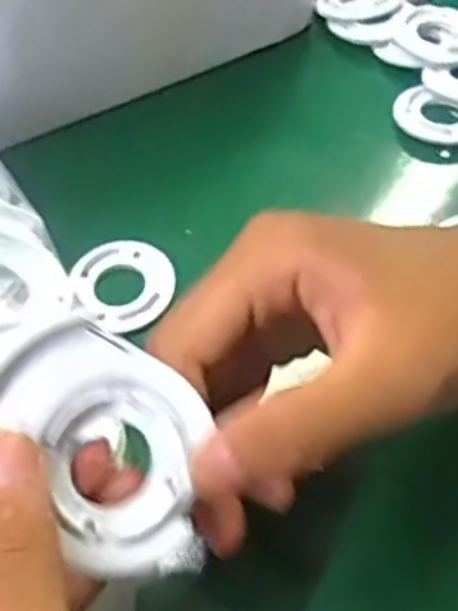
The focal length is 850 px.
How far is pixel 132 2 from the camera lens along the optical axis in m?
0.360

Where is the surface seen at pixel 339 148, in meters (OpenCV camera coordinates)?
(0.051, -0.072, 0.385)

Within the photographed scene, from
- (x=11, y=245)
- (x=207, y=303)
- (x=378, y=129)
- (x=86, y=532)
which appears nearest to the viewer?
(x=86, y=532)

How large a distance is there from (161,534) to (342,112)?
0.809ft

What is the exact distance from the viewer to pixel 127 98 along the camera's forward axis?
0.404 metres

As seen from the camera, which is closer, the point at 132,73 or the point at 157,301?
the point at 157,301

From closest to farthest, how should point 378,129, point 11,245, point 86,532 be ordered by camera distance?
point 86,532 < point 11,245 < point 378,129

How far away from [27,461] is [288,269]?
3.20 inches

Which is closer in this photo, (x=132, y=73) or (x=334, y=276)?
(x=334, y=276)

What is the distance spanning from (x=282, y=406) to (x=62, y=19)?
8.60 inches

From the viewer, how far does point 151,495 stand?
0.218 meters

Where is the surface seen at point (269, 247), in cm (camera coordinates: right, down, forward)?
(1.1, -1.6, 22.9)

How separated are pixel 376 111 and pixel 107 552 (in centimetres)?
25.8

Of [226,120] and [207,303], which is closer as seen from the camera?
[207,303]

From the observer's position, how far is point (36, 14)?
1.119ft

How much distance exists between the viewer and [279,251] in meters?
0.227

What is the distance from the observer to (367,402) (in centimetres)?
21.0

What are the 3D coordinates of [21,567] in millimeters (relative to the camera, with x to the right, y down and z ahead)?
(-43, 54, 182)

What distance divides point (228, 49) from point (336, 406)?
0.257 meters

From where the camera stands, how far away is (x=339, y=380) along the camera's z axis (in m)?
0.210

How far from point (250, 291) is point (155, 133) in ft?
0.625

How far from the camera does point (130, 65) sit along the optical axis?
1.281ft

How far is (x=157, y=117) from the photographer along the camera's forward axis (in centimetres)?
40.0
